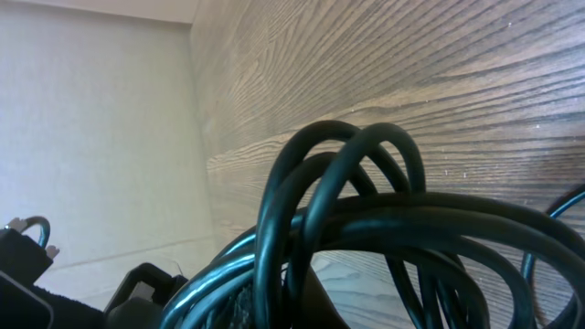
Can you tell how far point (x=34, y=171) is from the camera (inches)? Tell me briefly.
The depth is 27.1 inches.

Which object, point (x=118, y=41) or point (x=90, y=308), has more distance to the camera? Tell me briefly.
Point (x=118, y=41) is further away.

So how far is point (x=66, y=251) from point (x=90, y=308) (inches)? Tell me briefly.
Around 28.9 inches, point to point.

